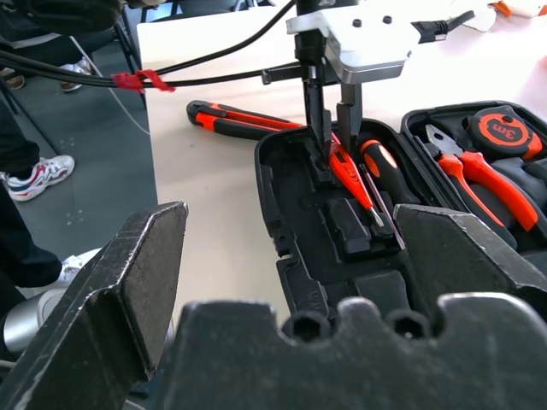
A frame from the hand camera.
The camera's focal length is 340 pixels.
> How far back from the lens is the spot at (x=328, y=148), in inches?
Approximately 11.6 inches
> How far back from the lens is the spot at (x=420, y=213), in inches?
Approximately 3.5 inches
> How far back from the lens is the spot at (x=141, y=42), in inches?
Approximately 20.0 inches
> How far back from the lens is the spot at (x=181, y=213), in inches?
Approximately 3.9 inches
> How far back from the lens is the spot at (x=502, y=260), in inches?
Approximately 2.5 inches
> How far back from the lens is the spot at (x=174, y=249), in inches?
Approximately 3.5 inches
